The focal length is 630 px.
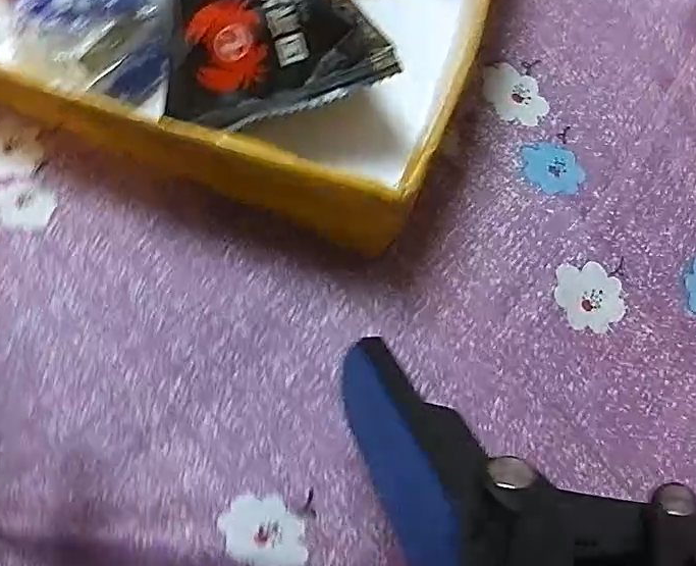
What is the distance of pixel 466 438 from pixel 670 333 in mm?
123

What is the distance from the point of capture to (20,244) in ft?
0.555

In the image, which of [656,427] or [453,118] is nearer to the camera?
[656,427]

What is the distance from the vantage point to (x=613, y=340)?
7.26 inches

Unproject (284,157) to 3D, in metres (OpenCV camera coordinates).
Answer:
(-0.015, -0.030, 0.148)

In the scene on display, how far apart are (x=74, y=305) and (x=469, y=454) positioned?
0.402 feet

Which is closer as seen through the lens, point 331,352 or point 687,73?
point 331,352

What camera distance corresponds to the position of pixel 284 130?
7.57 inches

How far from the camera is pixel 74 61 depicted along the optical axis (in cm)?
17.0

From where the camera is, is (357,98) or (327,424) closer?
(327,424)

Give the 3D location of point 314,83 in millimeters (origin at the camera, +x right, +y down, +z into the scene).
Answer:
(-8, -57, 174)

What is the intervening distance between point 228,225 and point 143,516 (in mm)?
87

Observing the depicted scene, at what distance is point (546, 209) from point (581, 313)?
35 millimetres

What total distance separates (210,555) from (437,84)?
0.521 ft

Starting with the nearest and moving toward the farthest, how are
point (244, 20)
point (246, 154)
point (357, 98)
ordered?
1. point (246, 154)
2. point (244, 20)
3. point (357, 98)

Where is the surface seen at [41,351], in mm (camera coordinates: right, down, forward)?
(-84, 21, 160)

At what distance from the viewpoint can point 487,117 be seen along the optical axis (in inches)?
8.10

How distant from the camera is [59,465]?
0.492 ft

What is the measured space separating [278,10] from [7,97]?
9.2cm

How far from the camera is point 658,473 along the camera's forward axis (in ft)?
0.563

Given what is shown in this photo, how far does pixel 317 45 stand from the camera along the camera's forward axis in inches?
6.77

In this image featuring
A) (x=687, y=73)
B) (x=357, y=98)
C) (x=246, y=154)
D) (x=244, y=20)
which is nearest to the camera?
(x=246, y=154)

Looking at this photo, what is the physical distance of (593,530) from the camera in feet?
0.277
